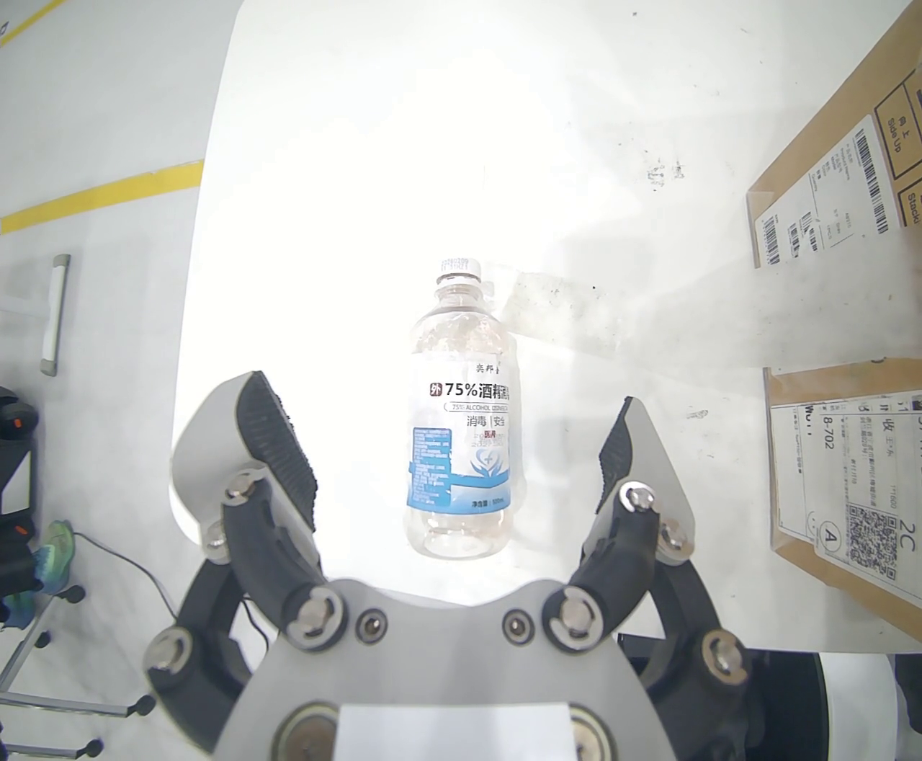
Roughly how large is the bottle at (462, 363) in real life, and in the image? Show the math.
Physical size ≈ 17.7 cm
Opposite edges: (457, 559), (466, 258)
Size in the image = √((466 − 457)² + (559 − 258)²) = 301 px
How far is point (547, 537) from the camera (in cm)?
23.5
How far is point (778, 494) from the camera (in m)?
0.195
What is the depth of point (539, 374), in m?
0.242
